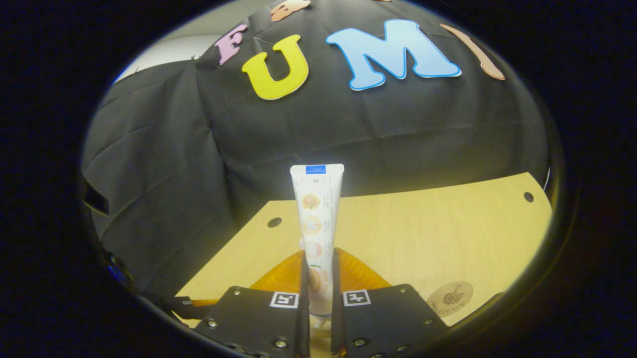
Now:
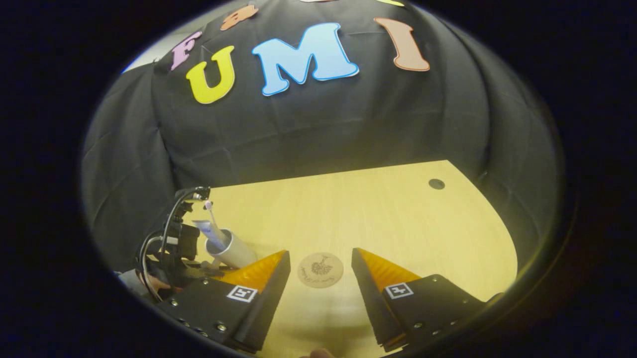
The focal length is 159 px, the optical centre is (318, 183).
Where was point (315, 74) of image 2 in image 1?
[416, 70]
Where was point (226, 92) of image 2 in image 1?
[298, 85]
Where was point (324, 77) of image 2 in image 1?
[427, 74]
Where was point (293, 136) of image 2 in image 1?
[392, 142]
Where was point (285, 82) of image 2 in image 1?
[381, 76]
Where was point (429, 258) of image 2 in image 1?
out of view
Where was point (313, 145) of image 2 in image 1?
[416, 154]
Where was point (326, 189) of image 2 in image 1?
[439, 209]
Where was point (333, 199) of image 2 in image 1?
[452, 221]
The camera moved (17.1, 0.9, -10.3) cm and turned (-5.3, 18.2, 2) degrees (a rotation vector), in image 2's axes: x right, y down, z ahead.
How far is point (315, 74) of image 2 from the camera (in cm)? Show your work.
Same point in image 1: (416, 70)
Lens distortion: too large to triangulate
Depth ≈ 40.6 cm
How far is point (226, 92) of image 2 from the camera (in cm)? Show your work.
Same point in image 1: (298, 85)
Lens distortion: too large to triangulate
Depth ≈ 48.5 cm
